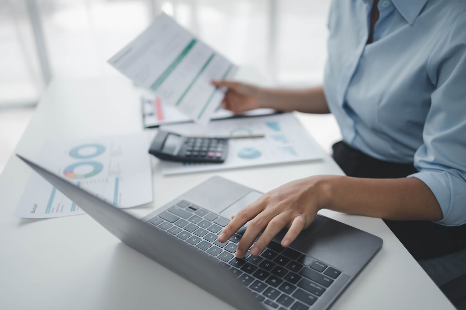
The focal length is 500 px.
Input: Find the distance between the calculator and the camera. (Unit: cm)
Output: 91
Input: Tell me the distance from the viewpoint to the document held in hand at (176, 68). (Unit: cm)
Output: 99
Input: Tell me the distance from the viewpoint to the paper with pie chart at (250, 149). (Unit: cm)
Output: 94
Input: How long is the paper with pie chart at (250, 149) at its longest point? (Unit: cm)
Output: 29
